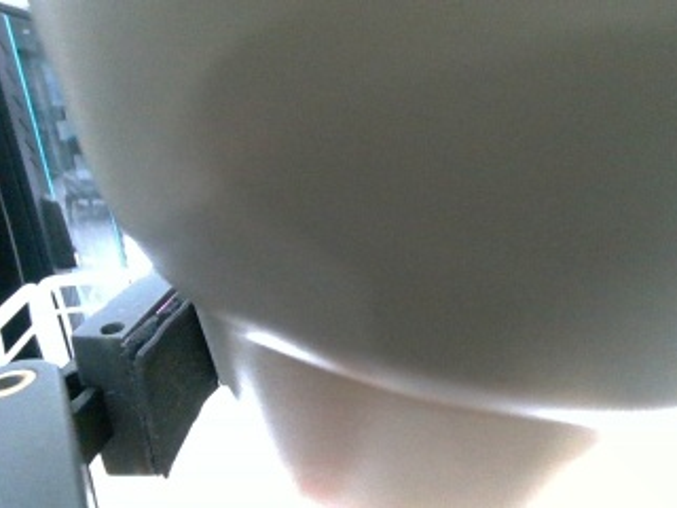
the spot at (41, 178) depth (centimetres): 116.4
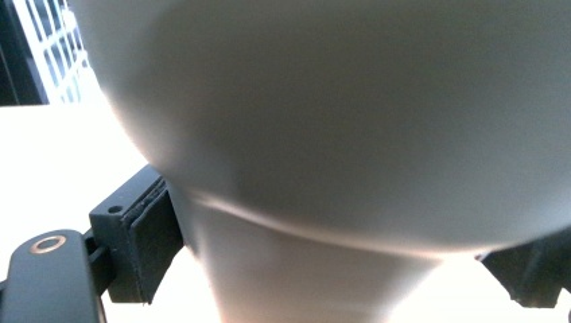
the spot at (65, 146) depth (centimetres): 39.3
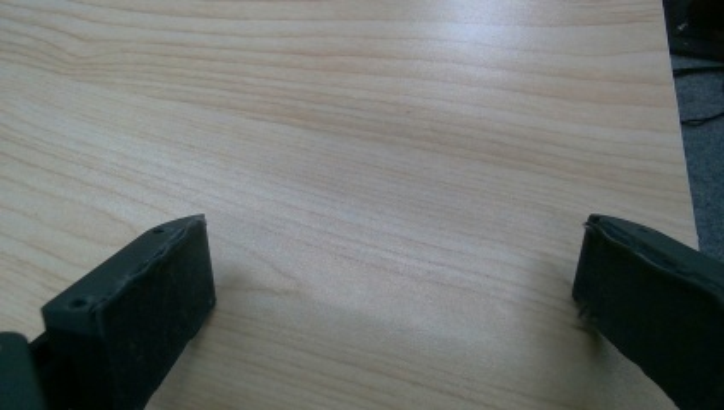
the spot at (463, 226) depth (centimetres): 11.8
